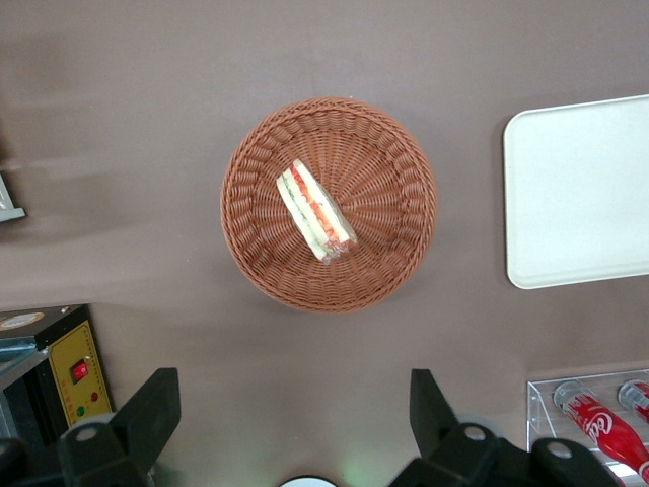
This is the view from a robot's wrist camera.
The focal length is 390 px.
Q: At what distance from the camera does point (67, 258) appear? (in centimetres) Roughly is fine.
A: Judging by eye, point (67, 258) is 60 centimeters from the camera.
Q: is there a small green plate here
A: No.
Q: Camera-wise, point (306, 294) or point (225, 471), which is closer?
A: Between point (306, 294) and point (225, 471), the one that comes first in depth is point (306, 294).
